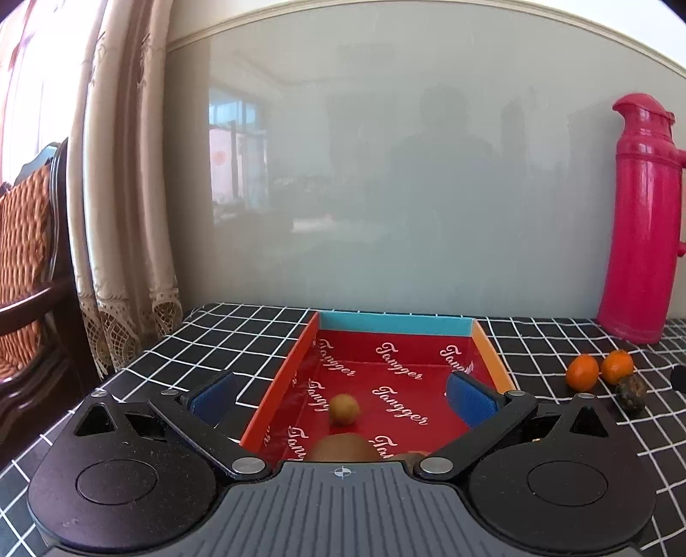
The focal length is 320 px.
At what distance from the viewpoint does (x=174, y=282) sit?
1.763 ft

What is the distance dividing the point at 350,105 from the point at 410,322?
13.67 inches

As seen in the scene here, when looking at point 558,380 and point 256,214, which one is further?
point 256,214

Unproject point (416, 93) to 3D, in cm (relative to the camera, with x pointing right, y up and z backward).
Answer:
(11.2, 30.9, -40.8)

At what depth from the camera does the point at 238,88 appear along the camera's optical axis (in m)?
0.454

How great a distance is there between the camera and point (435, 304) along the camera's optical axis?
19.81 inches

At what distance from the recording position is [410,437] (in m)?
0.231

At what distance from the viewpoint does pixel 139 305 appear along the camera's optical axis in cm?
51.5

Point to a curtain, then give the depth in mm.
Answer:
(124,193), 454 mm

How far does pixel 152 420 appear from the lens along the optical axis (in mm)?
78

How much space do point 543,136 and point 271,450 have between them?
1.773 feet

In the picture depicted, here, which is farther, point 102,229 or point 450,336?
point 102,229

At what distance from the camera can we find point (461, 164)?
430 millimetres

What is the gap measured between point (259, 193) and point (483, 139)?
14.67 inches

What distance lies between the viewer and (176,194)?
0.538 m

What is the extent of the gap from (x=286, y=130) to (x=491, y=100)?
1.083 feet

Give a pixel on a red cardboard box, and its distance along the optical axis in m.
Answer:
[479,342], 0.280 m

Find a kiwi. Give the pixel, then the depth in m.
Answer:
(343, 445), 0.169 m

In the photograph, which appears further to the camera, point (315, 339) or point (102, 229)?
point (102, 229)

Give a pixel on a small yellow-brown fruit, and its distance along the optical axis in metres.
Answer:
[343,409], 0.242 metres

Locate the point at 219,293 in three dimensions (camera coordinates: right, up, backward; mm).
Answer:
(-235, 5, -582)

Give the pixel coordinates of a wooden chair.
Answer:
(29, 265)
